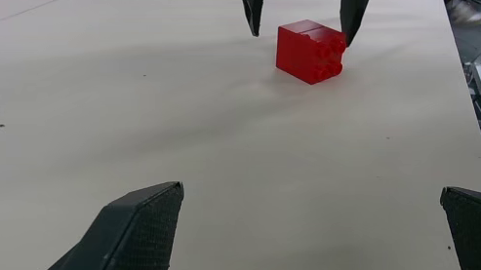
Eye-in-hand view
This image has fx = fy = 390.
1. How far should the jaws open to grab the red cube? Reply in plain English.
The real width of the red cube is roughly 4.7 centimeters.
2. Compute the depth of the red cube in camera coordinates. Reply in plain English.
The red cube has a depth from the camera of 26.8 centimeters.
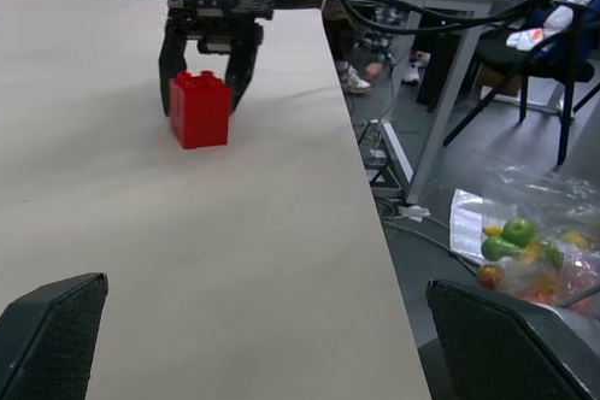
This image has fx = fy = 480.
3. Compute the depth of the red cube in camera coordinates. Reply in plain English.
The red cube has a depth from the camera of 30.7 centimeters.
